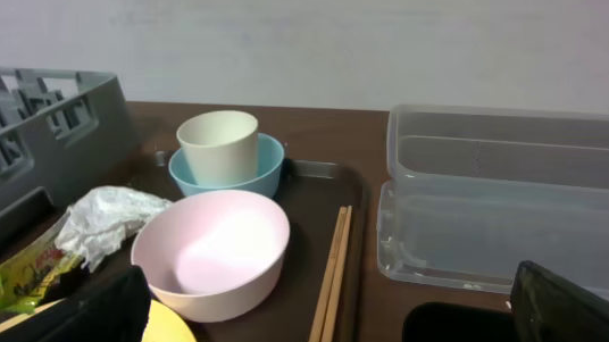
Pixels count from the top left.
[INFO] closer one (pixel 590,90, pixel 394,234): Pixel 394,234
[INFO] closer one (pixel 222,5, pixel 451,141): Pixel 451,141
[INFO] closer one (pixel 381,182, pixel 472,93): Pixel 381,182
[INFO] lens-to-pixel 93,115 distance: 45.2cm
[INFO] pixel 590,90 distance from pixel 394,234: 45.2cm
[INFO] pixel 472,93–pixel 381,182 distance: 26.0cm
